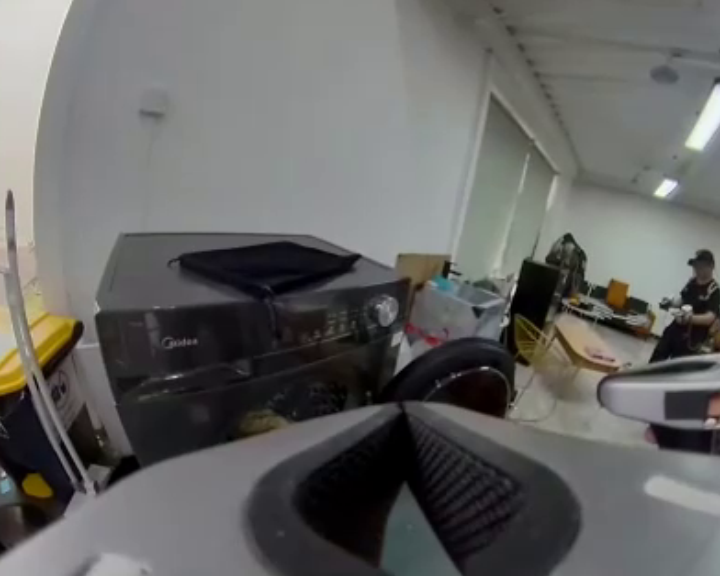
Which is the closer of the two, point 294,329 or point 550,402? point 294,329
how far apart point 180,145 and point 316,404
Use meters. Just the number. 0.925
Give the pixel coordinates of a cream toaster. not visible
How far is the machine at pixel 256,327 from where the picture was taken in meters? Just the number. 0.398
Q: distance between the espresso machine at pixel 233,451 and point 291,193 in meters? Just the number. no espresso machine in this image
